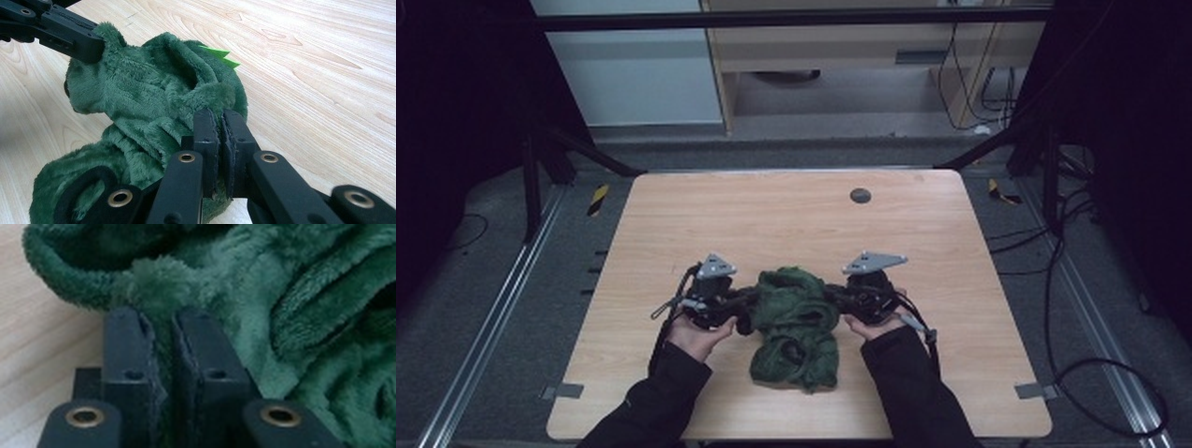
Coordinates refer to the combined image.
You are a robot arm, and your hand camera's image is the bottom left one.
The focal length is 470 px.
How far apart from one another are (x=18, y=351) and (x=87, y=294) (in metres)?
0.080

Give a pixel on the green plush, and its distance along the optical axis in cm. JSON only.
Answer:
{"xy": [296, 252], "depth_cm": 14.7}

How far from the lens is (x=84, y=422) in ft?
0.229

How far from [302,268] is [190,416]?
0.293 ft

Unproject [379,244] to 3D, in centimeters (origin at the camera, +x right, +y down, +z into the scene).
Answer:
(5.5, -2.9, 15.7)

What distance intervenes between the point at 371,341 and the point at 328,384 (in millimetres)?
25

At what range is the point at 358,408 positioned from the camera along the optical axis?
181 millimetres

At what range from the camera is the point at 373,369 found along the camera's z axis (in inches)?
7.32

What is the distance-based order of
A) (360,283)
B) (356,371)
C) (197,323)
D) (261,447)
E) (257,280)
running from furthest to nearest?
(356,371) → (360,283) → (257,280) → (197,323) → (261,447)

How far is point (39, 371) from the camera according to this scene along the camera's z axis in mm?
188

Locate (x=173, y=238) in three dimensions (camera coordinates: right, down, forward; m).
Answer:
(-0.008, -0.032, 0.151)

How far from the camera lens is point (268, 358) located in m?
0.154

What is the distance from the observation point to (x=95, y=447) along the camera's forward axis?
0.212 feet

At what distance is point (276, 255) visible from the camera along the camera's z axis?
0.468 feet

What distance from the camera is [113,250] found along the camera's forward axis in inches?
5.63

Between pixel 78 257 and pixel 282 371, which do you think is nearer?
pixel 78 257

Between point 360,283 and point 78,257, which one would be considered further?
point 360,283
